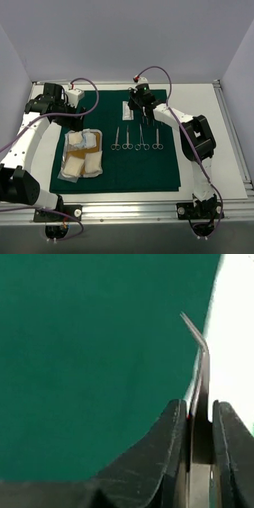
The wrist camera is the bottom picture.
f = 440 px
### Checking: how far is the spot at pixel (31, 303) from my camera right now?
I'd say 29.0 centimetres.

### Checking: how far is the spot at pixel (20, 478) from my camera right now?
I'd say 28.7 centimetres.

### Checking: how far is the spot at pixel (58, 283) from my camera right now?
I'd say 28.1 centimetres.

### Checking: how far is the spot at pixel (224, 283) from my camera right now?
I'd say 23.4 centimetres.

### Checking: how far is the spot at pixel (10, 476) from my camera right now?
I'd say 29.1 centimetres.

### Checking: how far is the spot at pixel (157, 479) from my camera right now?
I'd say 8.2 centimetres.

